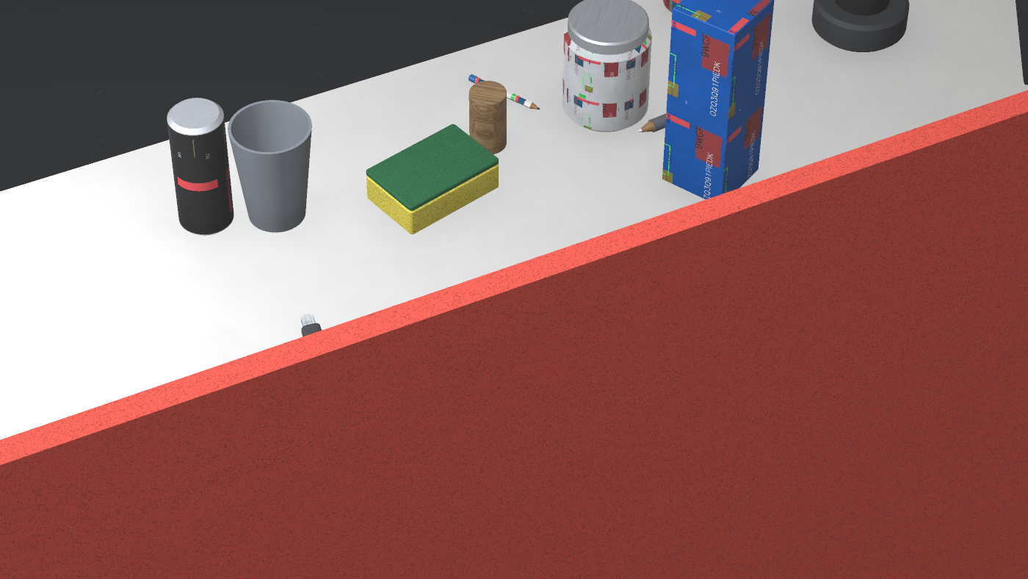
Is the gap between the camera and the box at 716,93 smaller than 600 centimetres?
=> yes
Distance from camera: which is greater, the cylinder at 488,115 or the surface at 374,447?
=> the cylinder at 488,115
Quick sanity check: the can at 200,166 more than 340 centimetres out from the camera?
=> no
Camera distance of the surface at 498,87, in centimeters? Roughly is fine. Spell it out.
=> two hundred forty-five centimetres
